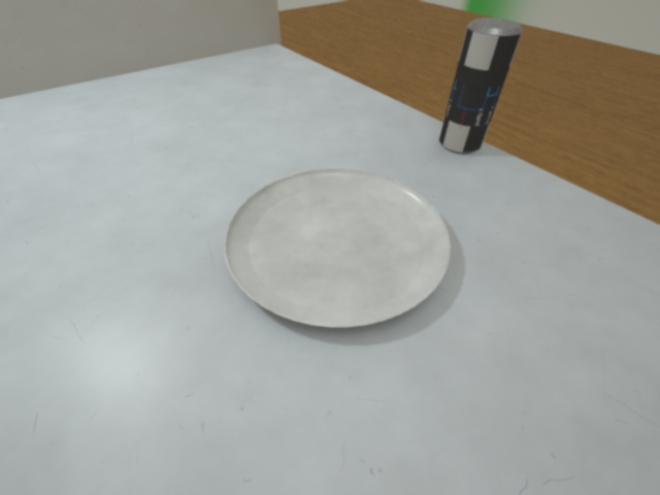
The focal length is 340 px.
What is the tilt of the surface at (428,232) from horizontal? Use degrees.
23
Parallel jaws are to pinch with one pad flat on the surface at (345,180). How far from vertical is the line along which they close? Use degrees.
25
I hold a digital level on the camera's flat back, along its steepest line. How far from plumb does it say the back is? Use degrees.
46
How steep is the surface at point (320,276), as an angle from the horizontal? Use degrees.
0
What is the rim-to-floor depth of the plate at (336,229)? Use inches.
0.4
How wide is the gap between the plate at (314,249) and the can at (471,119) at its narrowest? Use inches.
4.5
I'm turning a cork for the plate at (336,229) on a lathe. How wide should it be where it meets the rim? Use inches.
7.7
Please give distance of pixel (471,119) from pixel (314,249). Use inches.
9.6
